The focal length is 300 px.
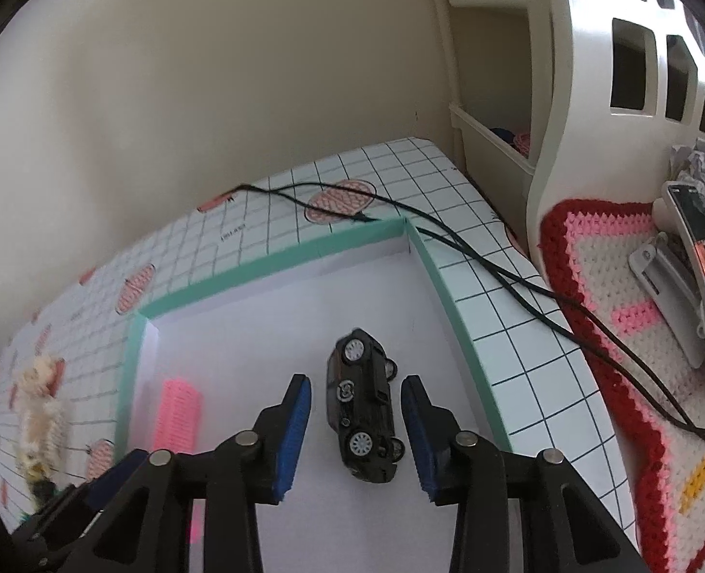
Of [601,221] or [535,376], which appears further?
[601,221]

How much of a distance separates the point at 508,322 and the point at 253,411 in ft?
0.53

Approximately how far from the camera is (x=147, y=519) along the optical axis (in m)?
0.04

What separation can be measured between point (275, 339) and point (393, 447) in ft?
0.34

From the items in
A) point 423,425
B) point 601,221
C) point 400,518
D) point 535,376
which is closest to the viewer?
point 423,425

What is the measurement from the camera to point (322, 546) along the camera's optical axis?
0.342 ft

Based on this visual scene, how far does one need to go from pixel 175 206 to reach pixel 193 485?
483 millimetres

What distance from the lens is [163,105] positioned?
0.975 feet

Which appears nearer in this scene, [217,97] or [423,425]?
[423,425]

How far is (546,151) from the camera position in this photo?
13.6cm

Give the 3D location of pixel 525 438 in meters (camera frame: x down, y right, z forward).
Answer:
(0.076, 0.089, 0.118)

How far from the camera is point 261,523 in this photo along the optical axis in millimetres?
116

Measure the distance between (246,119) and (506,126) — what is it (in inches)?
15.13

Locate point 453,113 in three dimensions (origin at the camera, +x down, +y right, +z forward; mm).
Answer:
(-255, 145, 363)

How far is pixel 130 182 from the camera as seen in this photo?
0.36 metres

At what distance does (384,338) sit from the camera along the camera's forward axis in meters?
0.17

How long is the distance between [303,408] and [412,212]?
18.8cm

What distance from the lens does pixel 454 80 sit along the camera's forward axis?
1.060ft

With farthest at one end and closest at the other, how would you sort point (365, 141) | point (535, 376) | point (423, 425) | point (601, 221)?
point (365, 141) > point (601, 221) > point (535, 376) > point (423, 425)

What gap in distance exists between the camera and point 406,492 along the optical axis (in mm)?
116

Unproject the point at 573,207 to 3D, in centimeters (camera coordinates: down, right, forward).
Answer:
(-5.9, 15.7, 16.3)

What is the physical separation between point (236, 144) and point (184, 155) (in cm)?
8.5

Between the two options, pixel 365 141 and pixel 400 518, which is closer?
pixel 400 518
